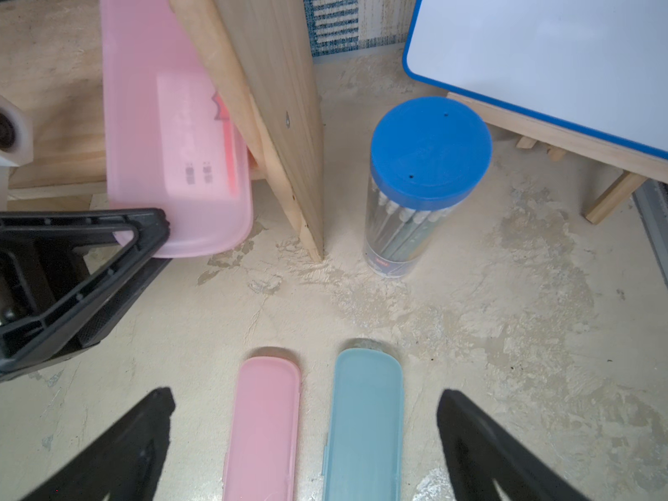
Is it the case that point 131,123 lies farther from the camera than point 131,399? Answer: No
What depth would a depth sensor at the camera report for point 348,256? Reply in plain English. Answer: The camera is 0.373 metres from point 348,256.
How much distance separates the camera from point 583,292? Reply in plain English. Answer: Close to 0.344 metres.
